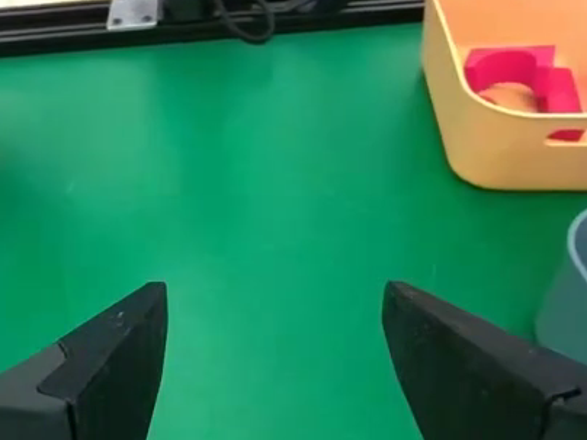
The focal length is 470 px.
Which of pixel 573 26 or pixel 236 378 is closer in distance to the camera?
pixel 236 378

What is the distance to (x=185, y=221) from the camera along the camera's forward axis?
1.068ft

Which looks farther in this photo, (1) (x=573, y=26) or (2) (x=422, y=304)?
(1) (x=573, y=26)

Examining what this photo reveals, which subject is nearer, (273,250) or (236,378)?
(236,378)

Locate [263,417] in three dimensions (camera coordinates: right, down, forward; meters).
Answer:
(-0.016, 0.104, 0.245)

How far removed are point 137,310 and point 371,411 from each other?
199 millimetres

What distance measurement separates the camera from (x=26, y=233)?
1.024 ft

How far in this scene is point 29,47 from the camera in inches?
17.47

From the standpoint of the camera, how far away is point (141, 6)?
1.552 feet

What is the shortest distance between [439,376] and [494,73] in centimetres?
38.9

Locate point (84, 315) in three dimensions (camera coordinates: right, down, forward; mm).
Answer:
(-129, 59, 276)

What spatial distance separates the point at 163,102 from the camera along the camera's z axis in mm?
406

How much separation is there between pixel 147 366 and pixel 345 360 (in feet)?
0.652

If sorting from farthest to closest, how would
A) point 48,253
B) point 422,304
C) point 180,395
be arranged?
point 48,253, point 180,395, point 422,304

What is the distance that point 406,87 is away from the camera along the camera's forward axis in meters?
0.428

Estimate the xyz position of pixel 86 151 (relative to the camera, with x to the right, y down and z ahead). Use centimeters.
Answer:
(-16.8, -5.6, 36.5)

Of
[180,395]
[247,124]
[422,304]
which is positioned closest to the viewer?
[422,304]

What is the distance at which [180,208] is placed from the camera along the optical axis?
332 mm

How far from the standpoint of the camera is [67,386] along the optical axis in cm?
5.8

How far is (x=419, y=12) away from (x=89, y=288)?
41.1cm

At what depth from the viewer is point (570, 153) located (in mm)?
314

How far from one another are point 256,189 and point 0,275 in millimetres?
186

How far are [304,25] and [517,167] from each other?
0.257 metres
